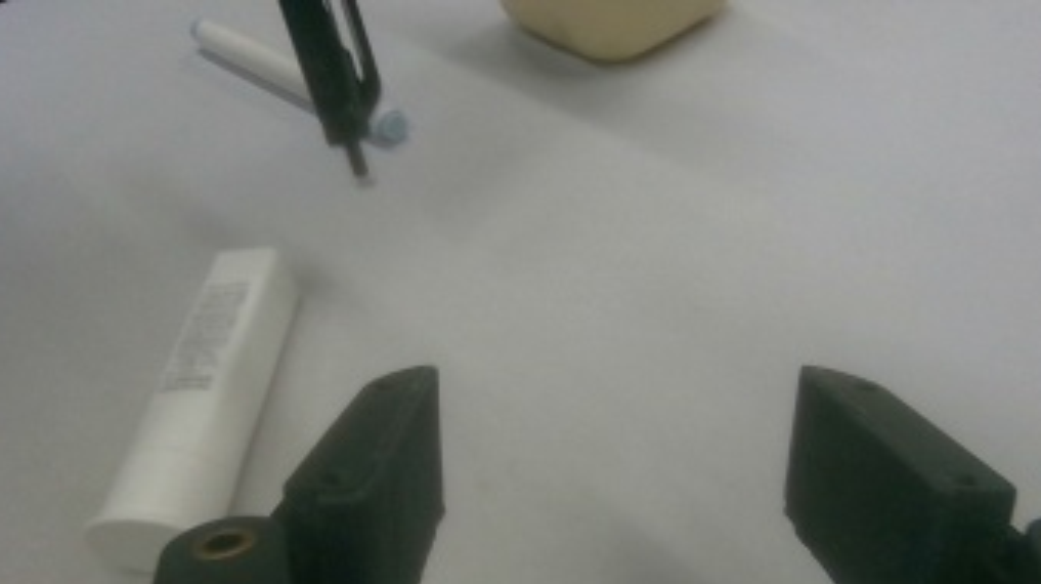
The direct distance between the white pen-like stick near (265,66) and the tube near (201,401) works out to 19.0 cm.
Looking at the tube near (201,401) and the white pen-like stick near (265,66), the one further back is the white pen-like stick.
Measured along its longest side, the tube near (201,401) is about 8.9 cm.
